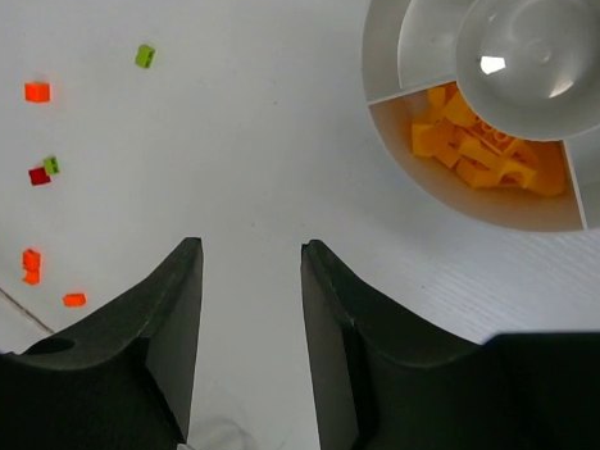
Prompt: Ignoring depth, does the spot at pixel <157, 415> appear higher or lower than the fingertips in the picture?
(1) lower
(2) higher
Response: 1

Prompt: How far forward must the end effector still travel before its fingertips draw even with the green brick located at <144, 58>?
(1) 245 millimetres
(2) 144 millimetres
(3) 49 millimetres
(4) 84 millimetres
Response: 1

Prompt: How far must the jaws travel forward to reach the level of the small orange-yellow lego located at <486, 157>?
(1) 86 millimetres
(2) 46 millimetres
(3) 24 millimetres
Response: 1

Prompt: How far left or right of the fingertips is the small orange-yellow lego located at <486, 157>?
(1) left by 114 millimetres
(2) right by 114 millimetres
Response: 2

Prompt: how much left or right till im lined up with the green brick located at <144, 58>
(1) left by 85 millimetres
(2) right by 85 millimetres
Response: 1

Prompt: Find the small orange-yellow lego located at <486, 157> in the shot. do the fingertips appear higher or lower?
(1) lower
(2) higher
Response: 1

